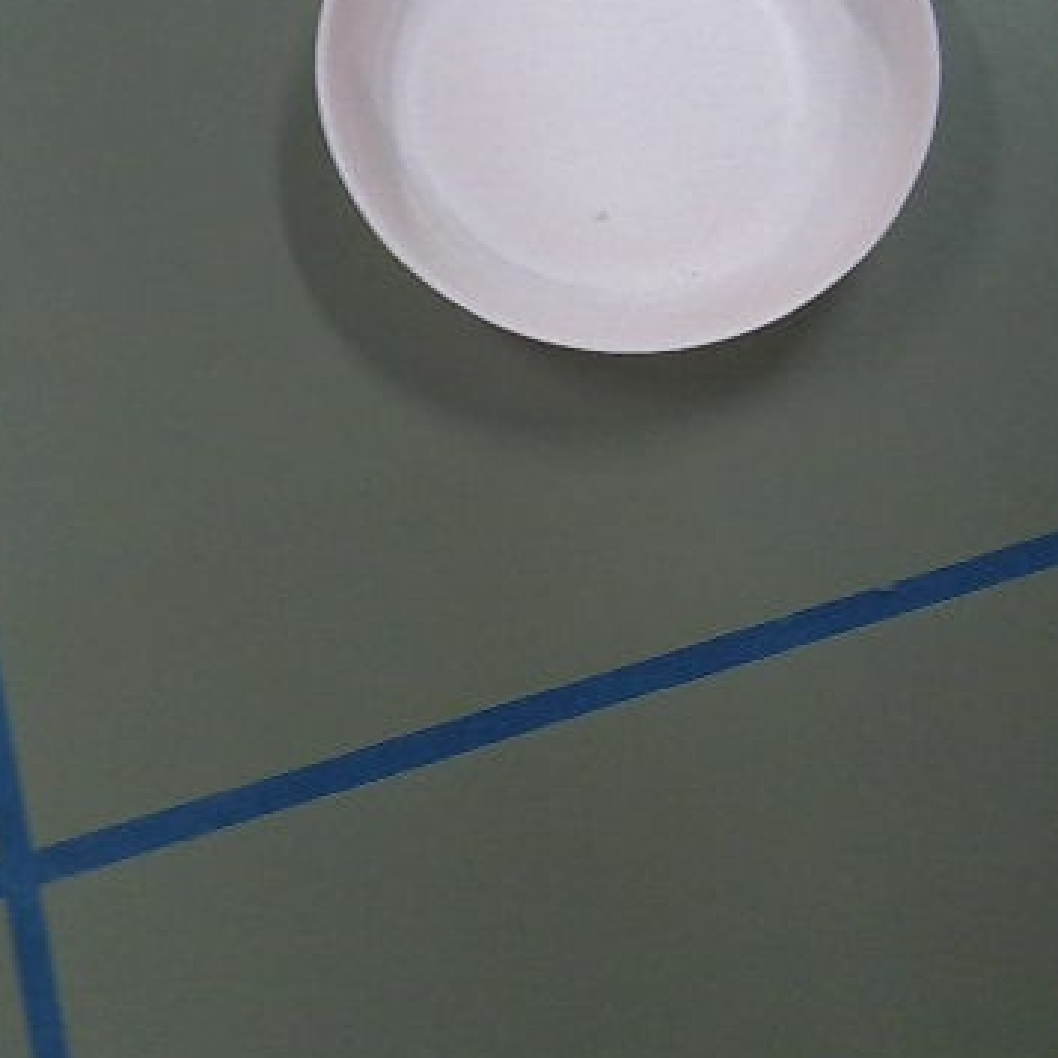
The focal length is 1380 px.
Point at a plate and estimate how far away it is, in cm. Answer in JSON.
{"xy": [628, 60], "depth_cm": 47.2}
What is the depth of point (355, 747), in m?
0.41
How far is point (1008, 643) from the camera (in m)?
0.43
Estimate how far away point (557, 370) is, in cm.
44.6
